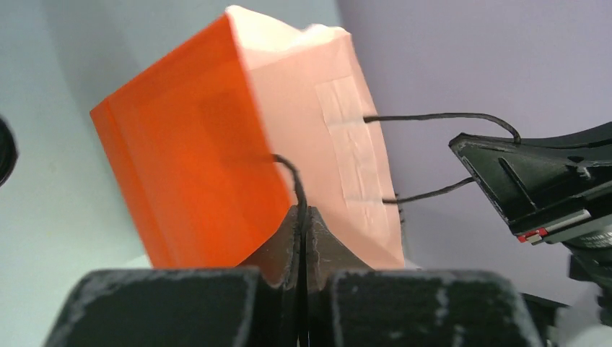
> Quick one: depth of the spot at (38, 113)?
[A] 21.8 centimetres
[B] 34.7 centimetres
[B] 34.7 centimetres
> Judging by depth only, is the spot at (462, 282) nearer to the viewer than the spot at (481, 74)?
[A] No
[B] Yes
[B] Yes
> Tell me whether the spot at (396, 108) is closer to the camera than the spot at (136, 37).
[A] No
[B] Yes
[A] No
